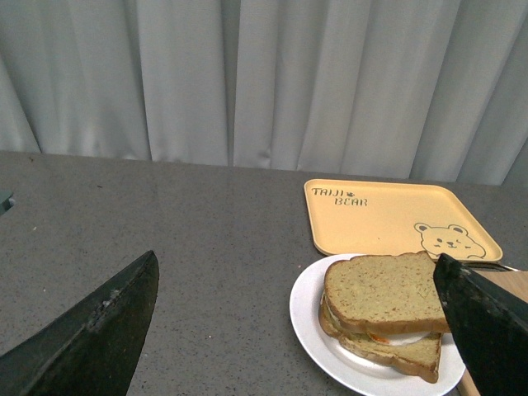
the plate at (365, 377) less than 20 centimetres from the end effector fingertips
(Y/N) N.
